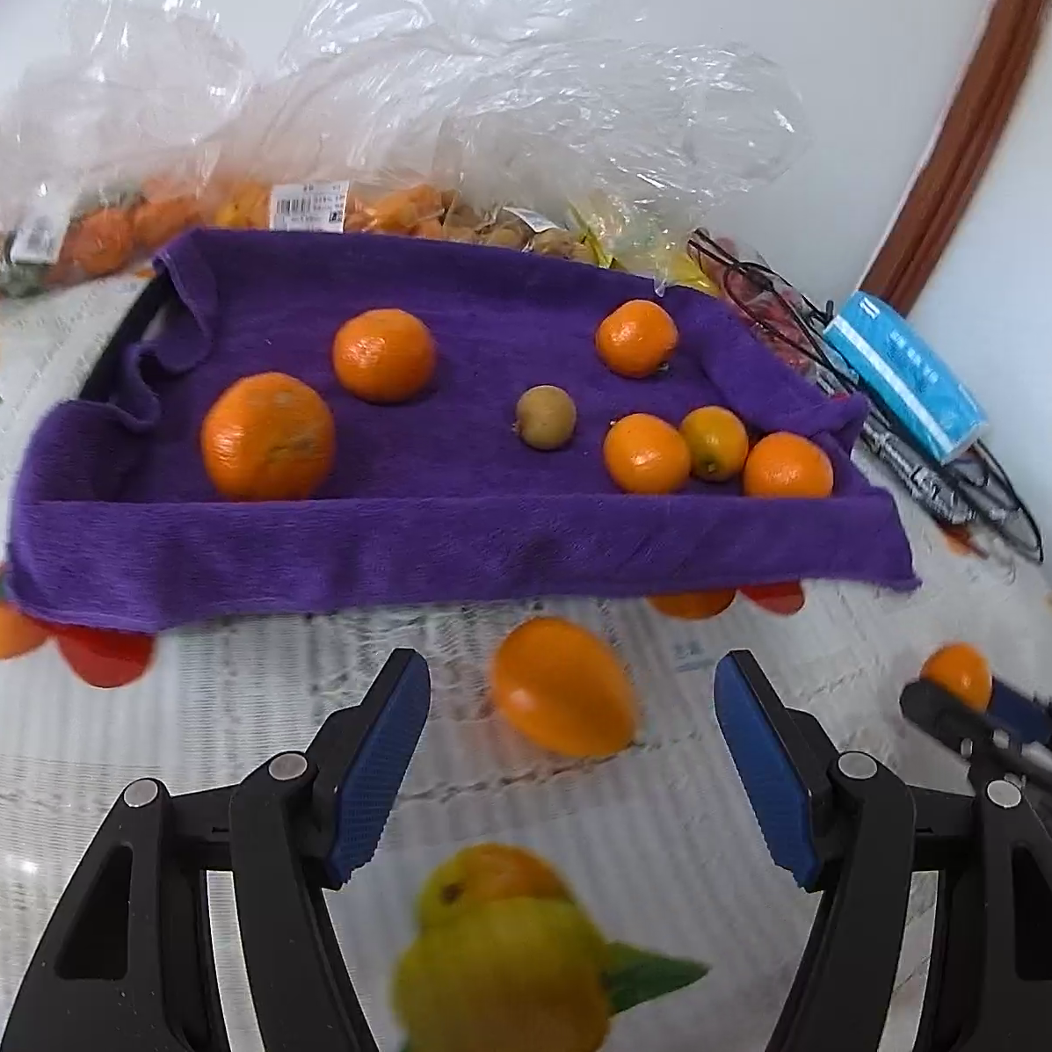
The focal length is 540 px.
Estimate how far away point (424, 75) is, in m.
0.216
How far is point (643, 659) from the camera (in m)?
0.172
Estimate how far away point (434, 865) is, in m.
0.107
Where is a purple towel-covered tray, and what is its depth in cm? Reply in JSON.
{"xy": [407, 526], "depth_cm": 13.2}
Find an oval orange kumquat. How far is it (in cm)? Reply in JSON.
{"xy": [562, 686], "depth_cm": 12.6}
